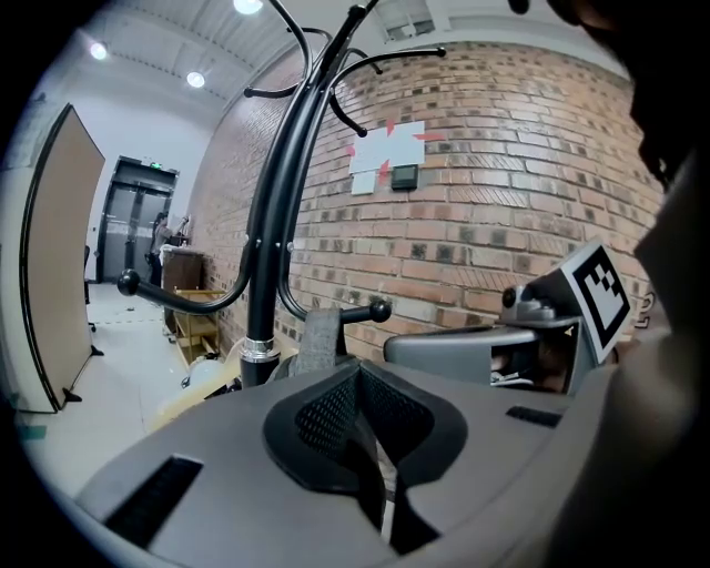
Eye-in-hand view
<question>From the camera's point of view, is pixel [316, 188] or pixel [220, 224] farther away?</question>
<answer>pixel [220, 224]</answer>
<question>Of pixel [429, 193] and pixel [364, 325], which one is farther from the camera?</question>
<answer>pixel [364, 325]</answer>
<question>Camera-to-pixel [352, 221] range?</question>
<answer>581 millimetres</answer>
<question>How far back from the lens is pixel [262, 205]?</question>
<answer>151 millimetres</answer>
